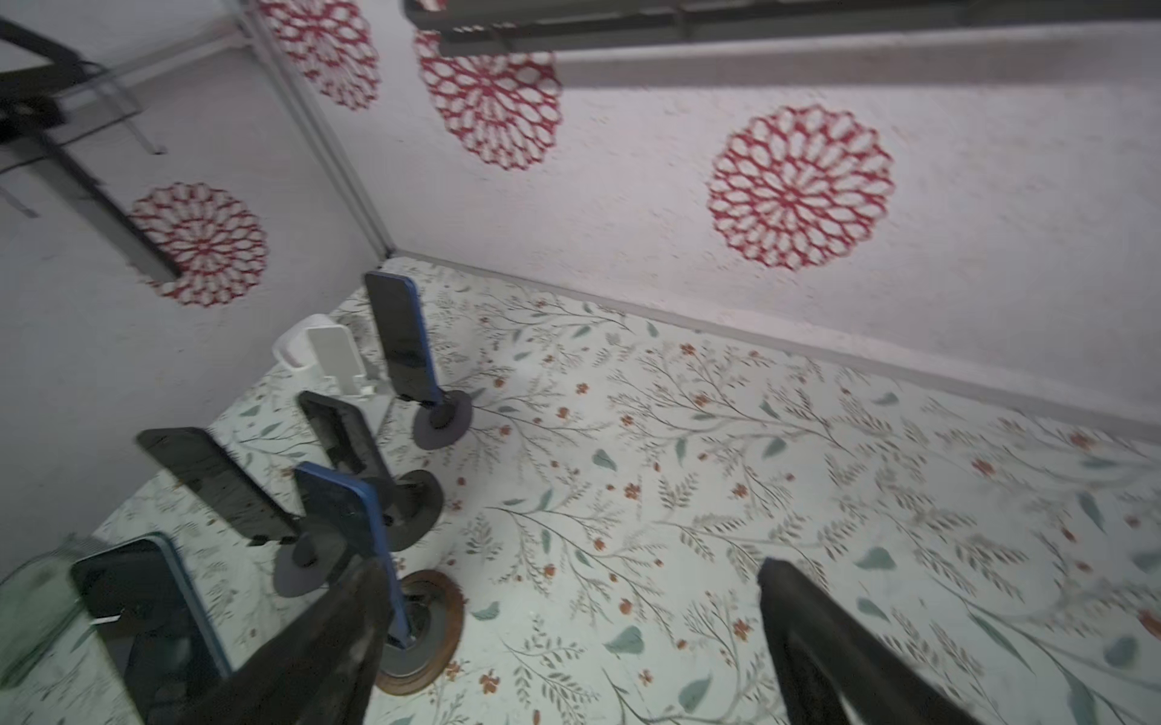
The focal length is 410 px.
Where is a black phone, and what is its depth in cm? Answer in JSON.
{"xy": [393, 295], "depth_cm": 42.6}
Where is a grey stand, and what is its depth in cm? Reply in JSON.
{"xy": [441, 426], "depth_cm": 53.0}
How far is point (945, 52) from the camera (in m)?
0.315
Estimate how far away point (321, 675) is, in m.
0.072
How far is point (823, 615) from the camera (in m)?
0.075
